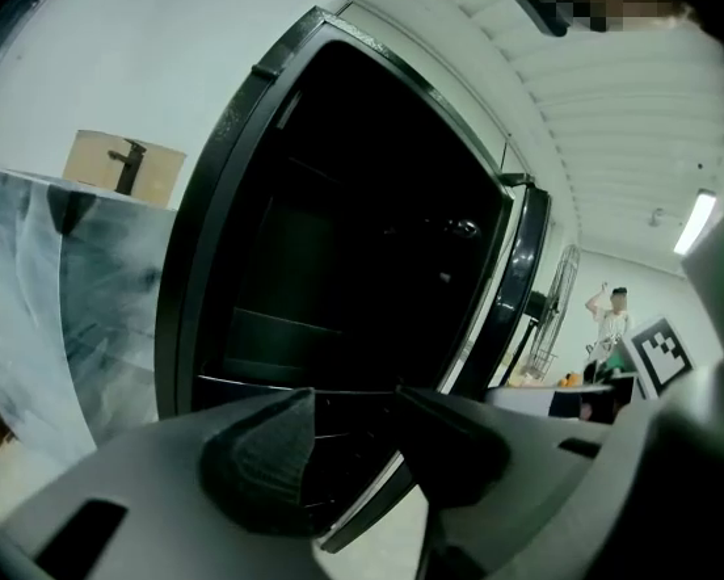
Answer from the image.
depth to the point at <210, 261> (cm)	11.5
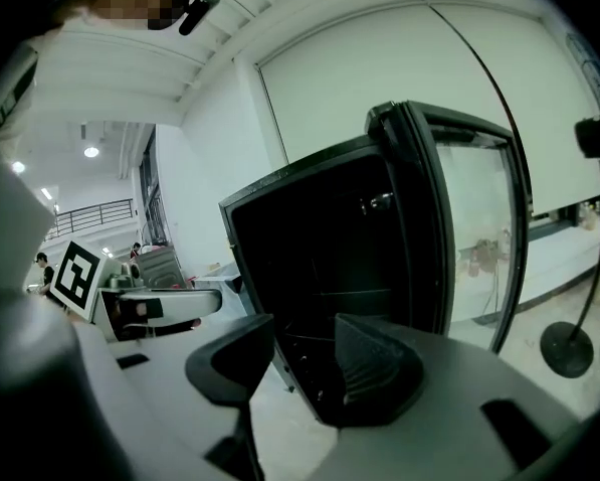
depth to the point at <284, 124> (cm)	102.5
